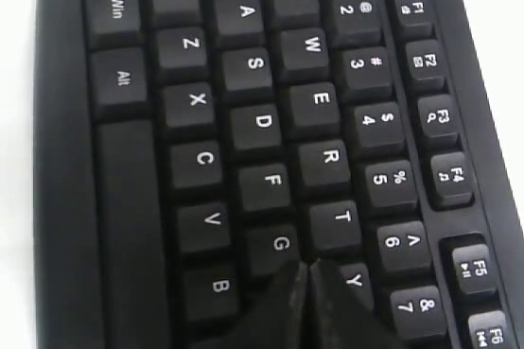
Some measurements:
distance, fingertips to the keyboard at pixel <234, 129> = 2.4 inches
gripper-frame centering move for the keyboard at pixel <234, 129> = left: 0.9 inches / up: 1.6 inches
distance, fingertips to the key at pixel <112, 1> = 4.5 inches
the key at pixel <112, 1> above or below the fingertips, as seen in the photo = above
